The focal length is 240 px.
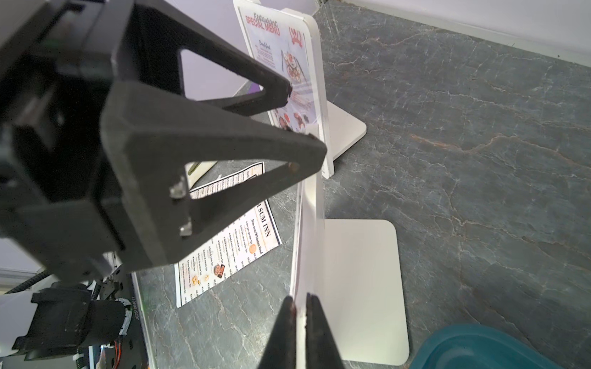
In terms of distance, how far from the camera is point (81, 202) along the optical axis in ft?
0.20

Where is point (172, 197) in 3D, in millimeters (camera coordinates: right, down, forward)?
(-38, 4, 74)

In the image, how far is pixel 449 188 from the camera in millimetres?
303

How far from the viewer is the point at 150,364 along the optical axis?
381 millimetres

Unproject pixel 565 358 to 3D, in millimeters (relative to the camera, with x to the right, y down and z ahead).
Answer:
(240, 145, 214)

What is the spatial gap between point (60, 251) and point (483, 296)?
1.094 ft

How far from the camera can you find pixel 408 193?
1.053ft

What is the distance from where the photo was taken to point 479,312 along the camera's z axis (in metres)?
0.25

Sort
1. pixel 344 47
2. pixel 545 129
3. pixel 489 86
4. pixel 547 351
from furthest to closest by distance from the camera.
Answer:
pixel 344 47, pixel 489 86, pixel 545 129, pixel 547 351

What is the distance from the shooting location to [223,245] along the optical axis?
412 mm

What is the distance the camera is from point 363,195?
346 mm

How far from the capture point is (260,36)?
270mm

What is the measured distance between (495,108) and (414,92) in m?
0.11

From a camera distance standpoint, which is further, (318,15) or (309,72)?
(318,15)

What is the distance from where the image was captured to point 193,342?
36.5 centimetres

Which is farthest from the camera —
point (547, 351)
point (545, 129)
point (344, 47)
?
point (344, 47)

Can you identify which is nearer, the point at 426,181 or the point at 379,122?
the point at 426,181

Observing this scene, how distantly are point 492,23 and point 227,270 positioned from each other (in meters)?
0.55

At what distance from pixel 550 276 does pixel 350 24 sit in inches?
20.06

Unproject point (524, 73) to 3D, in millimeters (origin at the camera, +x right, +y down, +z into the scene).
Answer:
(316, -143, 321)

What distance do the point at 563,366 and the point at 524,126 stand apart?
23.9 cm

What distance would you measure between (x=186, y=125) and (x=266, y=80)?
74 mm

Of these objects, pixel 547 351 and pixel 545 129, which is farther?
pixel 545 129
